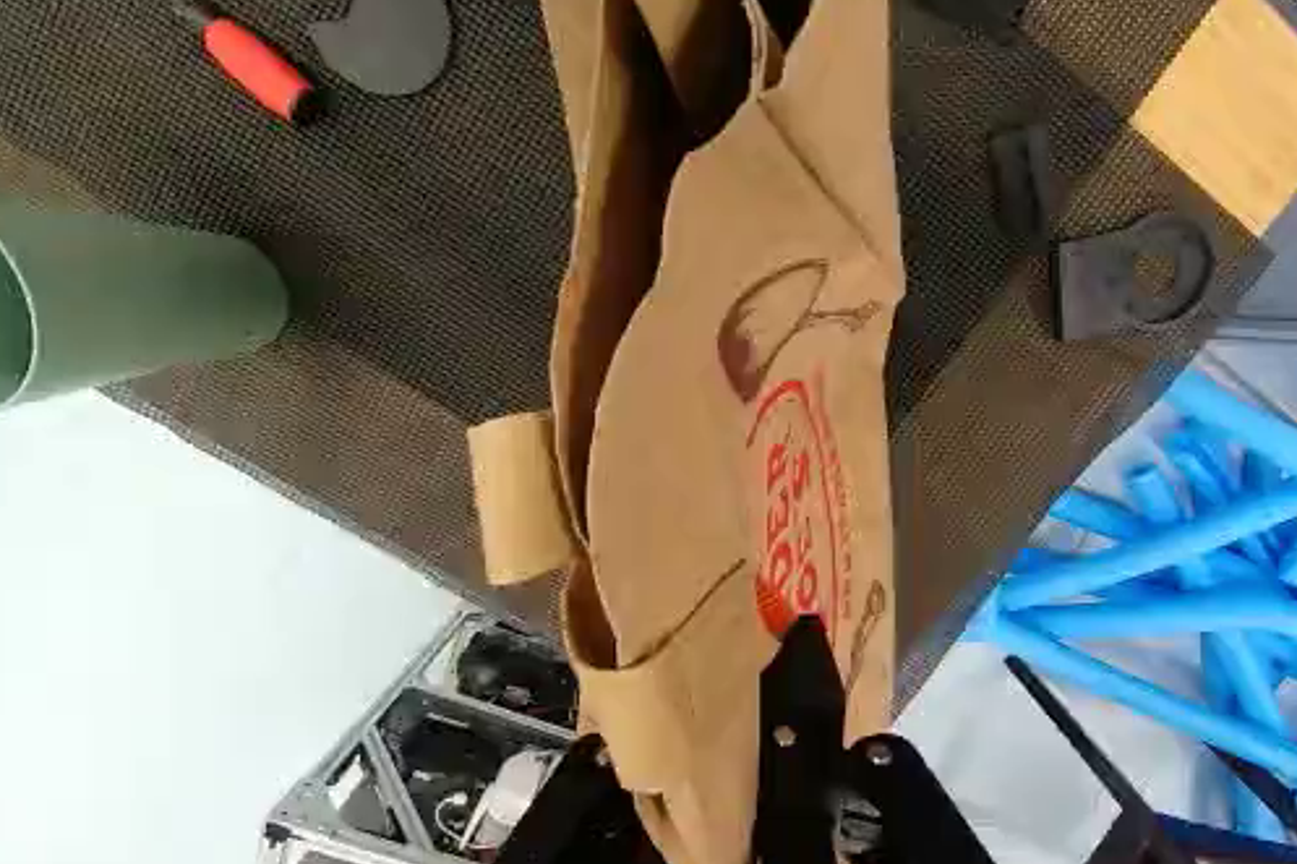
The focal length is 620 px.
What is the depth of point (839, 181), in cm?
15.1
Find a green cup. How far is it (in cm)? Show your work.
Pixel: (126, 288)
Edges: (83, 215), (83, 387)
Size in the image = 387 - 215 = 172 px
Physical size ≈ 7.8 cm
Distance from the camera = focal length · physical size / size in the image = 620 · 7.8 / 172 = 28.1 cm
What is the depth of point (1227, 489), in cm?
98.7
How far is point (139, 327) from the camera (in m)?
0.288
